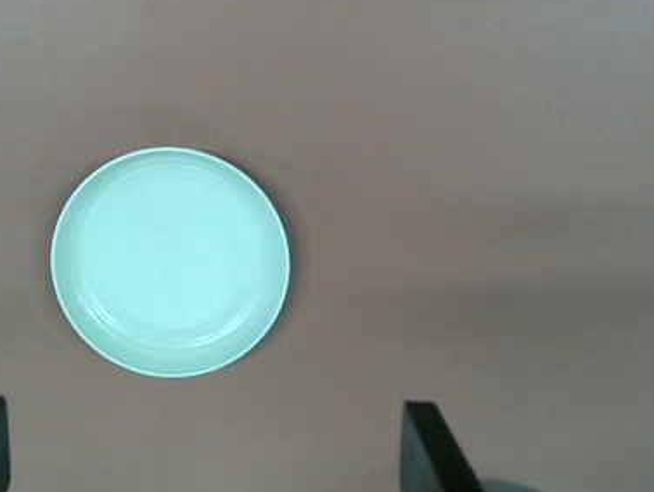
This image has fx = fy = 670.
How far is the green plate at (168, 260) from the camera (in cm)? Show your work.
True size: about 20.0 cm
Edge pixels: (51, 262), (291, 262)
Size in the image = 291 - 51 = 240 px
Distance = focal length * true size / size in the image = 670 * 20.0 / 240 = 55.8 cm
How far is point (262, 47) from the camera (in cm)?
55.0
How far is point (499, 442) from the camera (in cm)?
60.3
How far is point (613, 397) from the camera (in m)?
0.59
